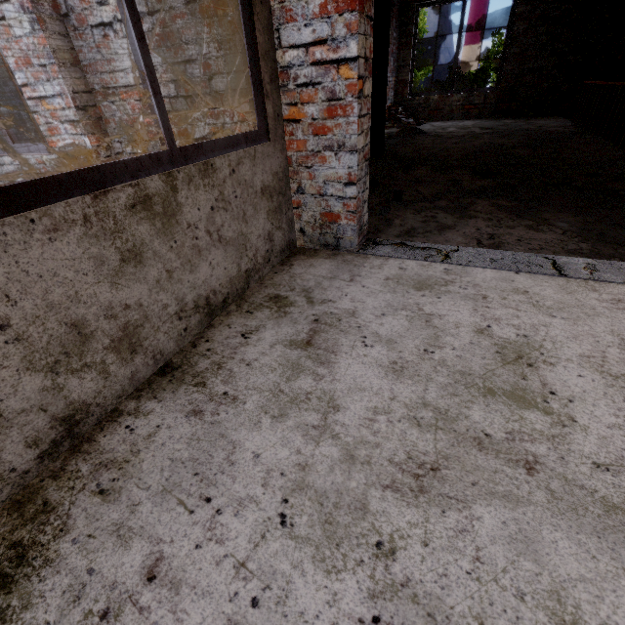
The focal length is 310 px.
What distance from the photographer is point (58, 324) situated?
108 centimetres

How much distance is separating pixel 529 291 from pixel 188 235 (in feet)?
6.27

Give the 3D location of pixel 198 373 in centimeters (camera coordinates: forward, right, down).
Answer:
(147, -53, 29)

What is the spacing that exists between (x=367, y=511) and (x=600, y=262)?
2.20 meters

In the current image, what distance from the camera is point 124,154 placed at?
9.31 ft

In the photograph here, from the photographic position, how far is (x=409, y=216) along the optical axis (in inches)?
117

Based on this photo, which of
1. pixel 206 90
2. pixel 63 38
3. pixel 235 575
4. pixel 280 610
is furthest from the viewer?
pixel 63 38

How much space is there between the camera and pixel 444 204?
10.5 ft

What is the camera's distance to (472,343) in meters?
1.50

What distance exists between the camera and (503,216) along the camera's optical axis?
2.80 m

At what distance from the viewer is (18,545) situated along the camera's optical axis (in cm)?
93

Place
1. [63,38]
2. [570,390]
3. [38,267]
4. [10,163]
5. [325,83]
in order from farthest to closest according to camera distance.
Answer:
[10,163], [63,38], [325,83], [570,390], [38,267]

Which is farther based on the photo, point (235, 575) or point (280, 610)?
point (235, 575)

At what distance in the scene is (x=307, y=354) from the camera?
1.52 m

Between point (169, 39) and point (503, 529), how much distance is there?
3129 mm

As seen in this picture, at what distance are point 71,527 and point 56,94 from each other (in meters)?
3.17

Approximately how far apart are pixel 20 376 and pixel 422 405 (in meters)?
1.40

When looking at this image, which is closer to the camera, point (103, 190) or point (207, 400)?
point (103, 190)

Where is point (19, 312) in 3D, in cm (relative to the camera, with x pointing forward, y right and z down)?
(98, -92, 0)

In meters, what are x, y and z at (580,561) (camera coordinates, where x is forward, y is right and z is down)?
(0.80, 0.69, 0.64)

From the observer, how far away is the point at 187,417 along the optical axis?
1.27 meters

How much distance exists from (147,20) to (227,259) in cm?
178

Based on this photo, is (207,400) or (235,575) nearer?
(235,575)
